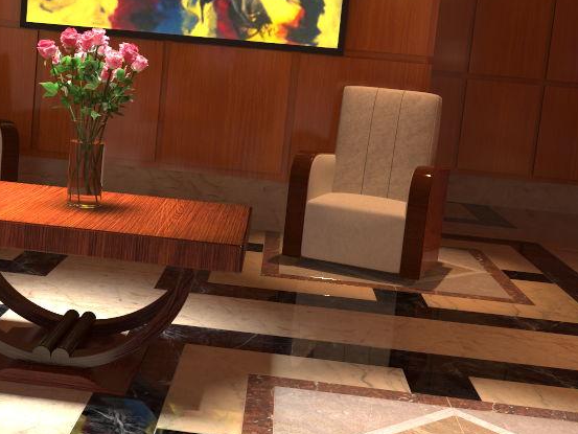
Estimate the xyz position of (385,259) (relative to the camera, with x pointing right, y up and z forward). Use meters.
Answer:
(0.48, -0.22, 4.81)

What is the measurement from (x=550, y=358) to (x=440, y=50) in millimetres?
4412

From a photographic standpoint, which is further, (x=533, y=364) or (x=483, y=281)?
(x=483, y=281)

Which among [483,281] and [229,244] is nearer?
[229,244]

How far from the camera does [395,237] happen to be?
15.7 ft

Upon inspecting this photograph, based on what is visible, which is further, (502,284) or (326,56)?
(326,56)

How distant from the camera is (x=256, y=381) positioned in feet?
10.4

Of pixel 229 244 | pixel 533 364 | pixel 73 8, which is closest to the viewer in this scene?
pixel 229 244

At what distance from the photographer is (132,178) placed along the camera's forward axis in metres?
5.81

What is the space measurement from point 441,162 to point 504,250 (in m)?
2.01

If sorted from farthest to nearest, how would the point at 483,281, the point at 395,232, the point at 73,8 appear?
the point at 73,8 → the point at 483,281 → the point at 395,232

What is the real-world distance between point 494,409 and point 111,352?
1.28 metres

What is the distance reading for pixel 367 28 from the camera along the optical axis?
562 cm

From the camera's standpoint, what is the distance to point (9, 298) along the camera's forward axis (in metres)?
3.26

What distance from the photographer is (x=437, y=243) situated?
16.9ft

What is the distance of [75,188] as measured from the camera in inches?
119

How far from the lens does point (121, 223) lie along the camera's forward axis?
285 cm

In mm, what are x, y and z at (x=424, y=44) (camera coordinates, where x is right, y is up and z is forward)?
(813, 1040, 5645)

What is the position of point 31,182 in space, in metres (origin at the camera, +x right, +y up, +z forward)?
(-1.65, 0.22, 5.82)

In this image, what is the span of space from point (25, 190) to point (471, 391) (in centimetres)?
172

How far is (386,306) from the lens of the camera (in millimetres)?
4342

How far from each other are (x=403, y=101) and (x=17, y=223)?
292 cm

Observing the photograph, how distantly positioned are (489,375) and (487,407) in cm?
34
